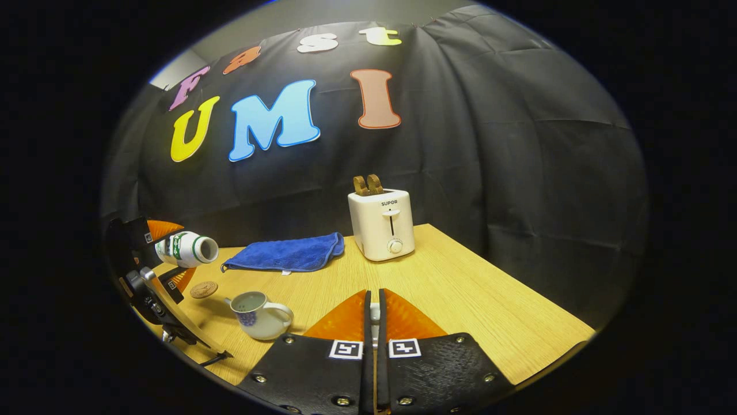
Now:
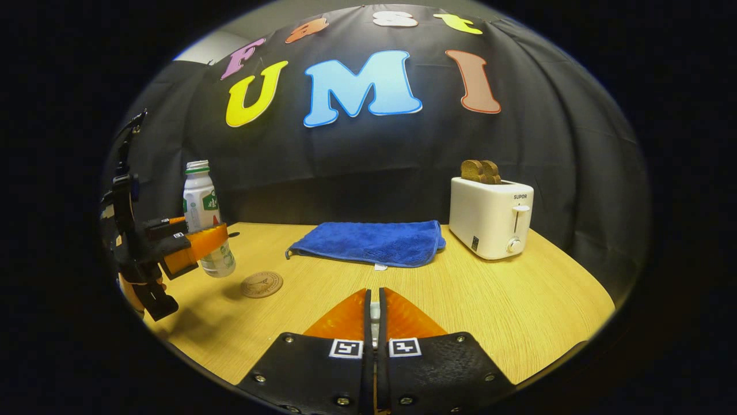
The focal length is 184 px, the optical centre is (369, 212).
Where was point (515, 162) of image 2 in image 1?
[417, 170]
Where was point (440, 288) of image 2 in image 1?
[325, 286]
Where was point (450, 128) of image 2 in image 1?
[347, 149]
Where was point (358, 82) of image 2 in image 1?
[270, 116]
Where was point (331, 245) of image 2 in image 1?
[253, 259]
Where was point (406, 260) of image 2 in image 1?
[304, 266]
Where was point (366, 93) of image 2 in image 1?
[275, 127]
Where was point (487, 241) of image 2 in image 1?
[368, 245]
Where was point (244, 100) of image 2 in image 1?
[184, 135]
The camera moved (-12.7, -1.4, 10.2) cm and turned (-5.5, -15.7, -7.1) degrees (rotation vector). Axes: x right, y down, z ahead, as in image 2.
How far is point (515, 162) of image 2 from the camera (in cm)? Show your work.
In image 1: (417, 170)
Lens distortion: too large to triangulate
Estimated depth ~ 46.8 cm
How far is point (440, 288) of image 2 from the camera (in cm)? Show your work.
In image 1: (325, 286)
Lens distortion: too large to triangulate
Estimated depth ~ 26.2 cm
